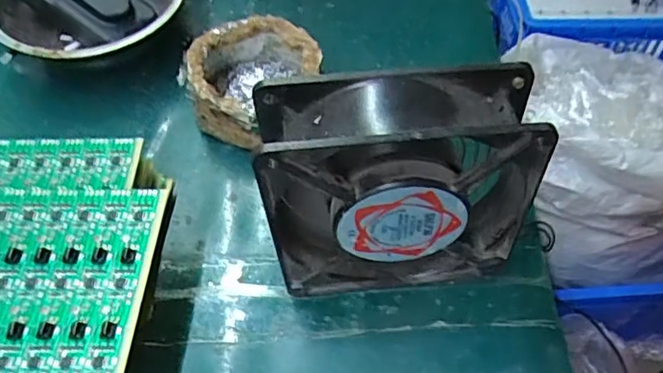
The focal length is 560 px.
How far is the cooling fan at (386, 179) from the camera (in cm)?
26.7
